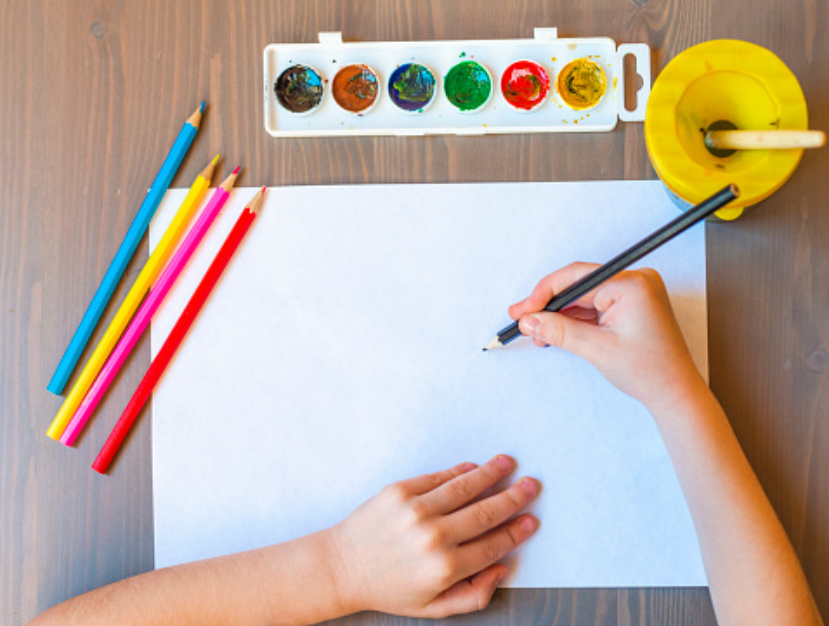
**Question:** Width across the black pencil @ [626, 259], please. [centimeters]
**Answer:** 0.6 centimeters

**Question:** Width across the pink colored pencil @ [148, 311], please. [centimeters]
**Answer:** 0.7 centimeters

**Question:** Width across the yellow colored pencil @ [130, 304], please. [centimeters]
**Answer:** 0.8 centimeters

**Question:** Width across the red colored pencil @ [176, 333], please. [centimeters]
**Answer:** 0.7 centimeters

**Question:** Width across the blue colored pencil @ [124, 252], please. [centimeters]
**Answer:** 0.7 centimeters

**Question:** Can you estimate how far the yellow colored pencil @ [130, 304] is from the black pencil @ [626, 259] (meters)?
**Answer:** 0.264 meters

